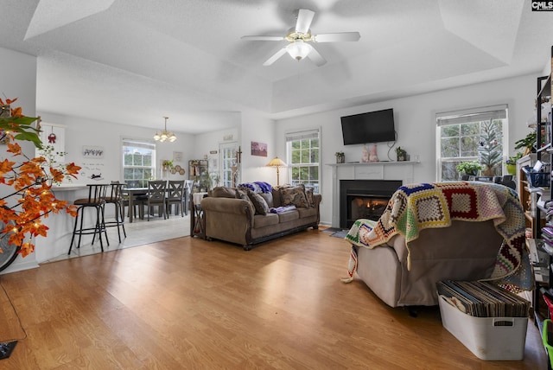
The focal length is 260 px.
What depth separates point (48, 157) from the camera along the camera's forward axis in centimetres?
588

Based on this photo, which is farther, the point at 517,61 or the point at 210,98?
the point at 210,98

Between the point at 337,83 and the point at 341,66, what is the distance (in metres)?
0.28

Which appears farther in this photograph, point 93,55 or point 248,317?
point 93,55

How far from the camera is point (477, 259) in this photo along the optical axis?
1841 mm

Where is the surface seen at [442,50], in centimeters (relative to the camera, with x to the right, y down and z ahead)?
(230, -186, 361)

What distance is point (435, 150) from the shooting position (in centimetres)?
429

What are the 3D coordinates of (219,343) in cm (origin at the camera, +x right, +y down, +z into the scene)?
(-36, 99, 162)

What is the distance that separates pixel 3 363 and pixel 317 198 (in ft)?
14.4

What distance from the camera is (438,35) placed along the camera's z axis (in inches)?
138

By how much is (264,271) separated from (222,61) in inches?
133

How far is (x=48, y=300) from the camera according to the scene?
219cm

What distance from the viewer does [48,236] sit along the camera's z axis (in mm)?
3256

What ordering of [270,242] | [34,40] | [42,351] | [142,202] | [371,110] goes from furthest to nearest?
1. [142,202]
2. [371,110]
3. [270,242]
4. [34,40]
5. [42,351]

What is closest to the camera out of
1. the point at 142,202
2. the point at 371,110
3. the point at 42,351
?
the point at 42,351

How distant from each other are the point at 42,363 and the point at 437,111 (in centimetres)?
532

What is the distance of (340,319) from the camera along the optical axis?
1.89 m

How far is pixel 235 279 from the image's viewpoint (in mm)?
2631

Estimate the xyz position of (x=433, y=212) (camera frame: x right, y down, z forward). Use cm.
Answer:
(102, 18, 169)

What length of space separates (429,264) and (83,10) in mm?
4041

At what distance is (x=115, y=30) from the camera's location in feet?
10.2

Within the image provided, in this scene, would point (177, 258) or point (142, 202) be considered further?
point (142, 202)

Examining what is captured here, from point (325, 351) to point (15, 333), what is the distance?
203 centimetres
